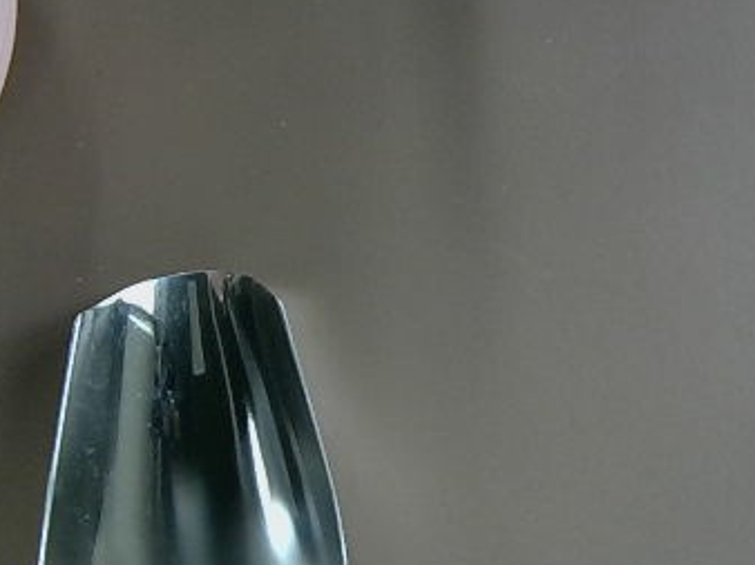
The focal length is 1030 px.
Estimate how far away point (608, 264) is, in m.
0.36
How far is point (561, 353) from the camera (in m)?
0.36
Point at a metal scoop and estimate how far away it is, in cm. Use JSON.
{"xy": [190, 548], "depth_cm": 33.7}
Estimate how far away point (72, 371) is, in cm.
34.2
